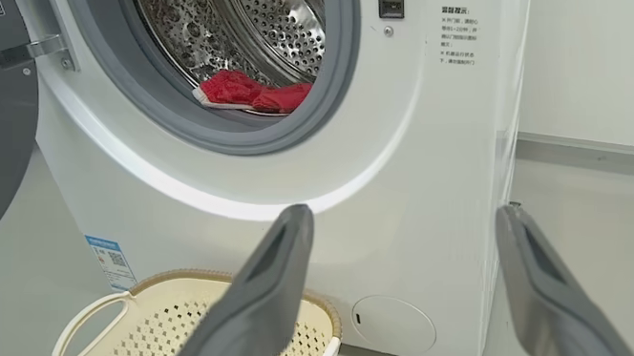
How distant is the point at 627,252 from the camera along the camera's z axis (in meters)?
0.726

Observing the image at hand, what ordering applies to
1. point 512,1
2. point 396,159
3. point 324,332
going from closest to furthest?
1. point 512,1
2. point 396,159
3. point 324,332

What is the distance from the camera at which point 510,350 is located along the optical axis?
595 millimetres

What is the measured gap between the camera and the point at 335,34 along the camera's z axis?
1.371 feet

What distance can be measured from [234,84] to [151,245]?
9.81 inches

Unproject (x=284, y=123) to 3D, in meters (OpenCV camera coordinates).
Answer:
(-0.032, -0.056, 0.491)

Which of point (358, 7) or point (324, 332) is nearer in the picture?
point (358, 7)

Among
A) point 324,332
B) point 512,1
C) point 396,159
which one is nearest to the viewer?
point 512,1

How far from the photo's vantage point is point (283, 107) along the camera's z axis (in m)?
0.562

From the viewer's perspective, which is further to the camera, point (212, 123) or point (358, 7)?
point (212, 123)

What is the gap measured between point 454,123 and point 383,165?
82mm

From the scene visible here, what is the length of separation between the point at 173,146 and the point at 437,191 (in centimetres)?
31.7

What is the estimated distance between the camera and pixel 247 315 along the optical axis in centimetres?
8.0

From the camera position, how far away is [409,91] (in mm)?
416

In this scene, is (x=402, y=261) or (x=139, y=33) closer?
(x=402, y=261)

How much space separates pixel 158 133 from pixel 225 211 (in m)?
0.118

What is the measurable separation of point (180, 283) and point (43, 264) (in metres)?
0.439

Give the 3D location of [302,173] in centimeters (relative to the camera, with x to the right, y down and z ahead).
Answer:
(-1.5, -0.6, 51.7)

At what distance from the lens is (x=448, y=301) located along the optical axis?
504 millimetres

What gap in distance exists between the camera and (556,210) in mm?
850

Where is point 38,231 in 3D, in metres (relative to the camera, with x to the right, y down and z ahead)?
(-0.554, 0.109, 1.012)

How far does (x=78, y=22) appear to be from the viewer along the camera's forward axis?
54.2 centimetres

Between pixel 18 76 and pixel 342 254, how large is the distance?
0.383m
